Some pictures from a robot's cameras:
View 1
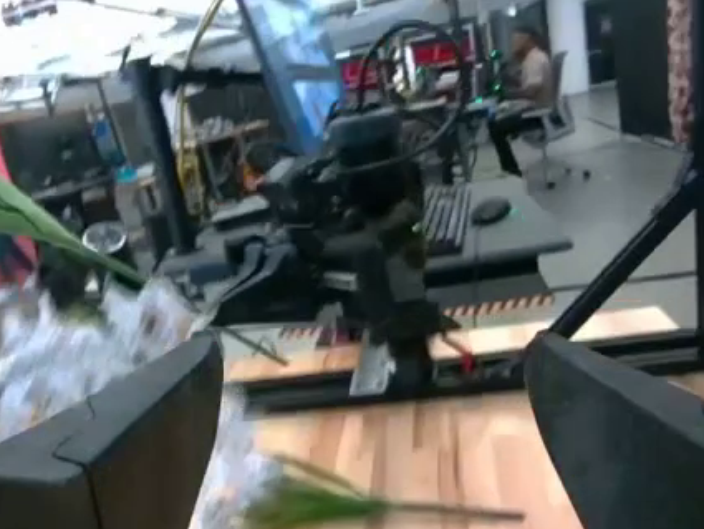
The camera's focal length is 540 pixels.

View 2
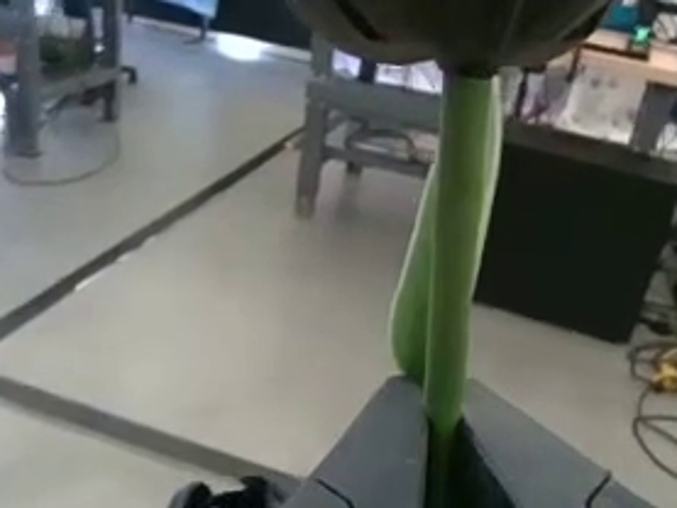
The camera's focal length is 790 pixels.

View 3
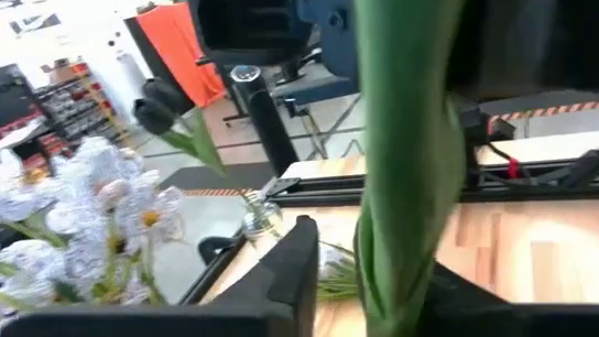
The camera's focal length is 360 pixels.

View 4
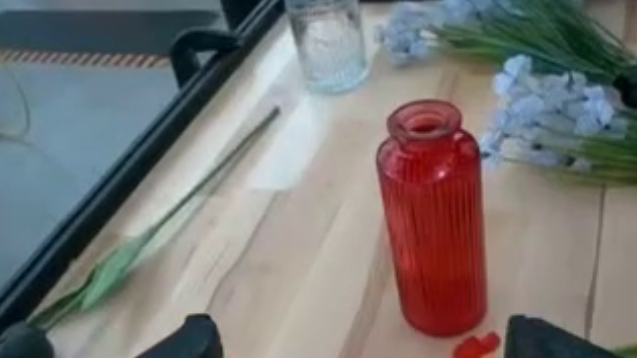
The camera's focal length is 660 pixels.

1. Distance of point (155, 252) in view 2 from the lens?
262.6 centimetres.
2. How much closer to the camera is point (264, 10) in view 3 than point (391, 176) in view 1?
30.4 centimetres.
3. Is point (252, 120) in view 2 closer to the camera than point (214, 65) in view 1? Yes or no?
No.
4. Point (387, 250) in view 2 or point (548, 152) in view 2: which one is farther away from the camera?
Point (387, 250) in view 2.
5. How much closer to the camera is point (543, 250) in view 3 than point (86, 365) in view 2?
164.4 centimetres.
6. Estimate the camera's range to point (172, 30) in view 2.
503.9 centimetres.
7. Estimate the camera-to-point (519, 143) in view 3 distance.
60.0 centimetres.
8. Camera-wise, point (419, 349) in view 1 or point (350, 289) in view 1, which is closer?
Point (350, 289) in view 1.
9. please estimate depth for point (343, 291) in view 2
254.6 centimetres.
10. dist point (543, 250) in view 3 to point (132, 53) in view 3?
561.5 centimetres.
